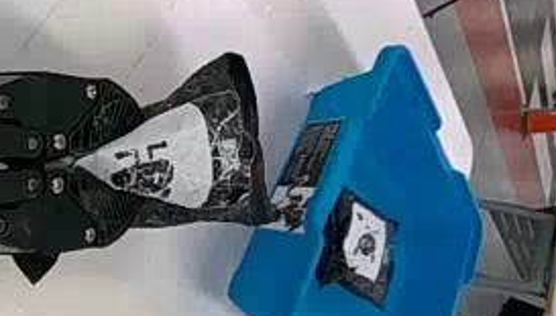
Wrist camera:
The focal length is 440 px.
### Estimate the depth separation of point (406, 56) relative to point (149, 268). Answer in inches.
around 2.6 in

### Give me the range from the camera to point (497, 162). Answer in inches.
around 164.8 in

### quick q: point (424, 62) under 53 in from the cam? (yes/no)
yes

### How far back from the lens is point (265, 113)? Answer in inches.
around 12.9 in

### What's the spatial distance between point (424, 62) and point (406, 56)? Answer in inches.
around 9.8 in

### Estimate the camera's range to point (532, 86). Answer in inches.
around 197.2 in

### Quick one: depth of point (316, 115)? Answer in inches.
around 13.7 in

